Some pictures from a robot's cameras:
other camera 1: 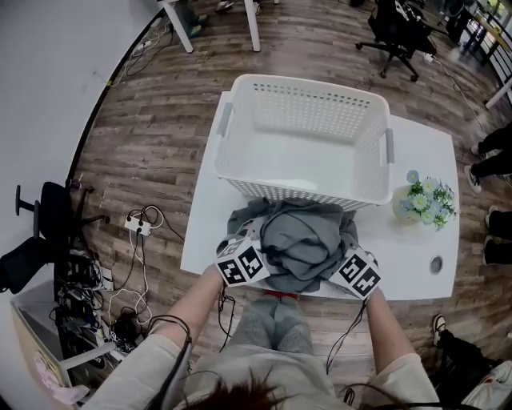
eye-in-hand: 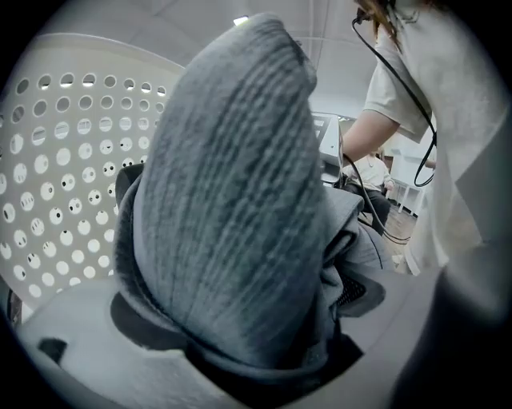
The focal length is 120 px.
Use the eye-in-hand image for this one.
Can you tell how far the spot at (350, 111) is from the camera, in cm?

225 cm

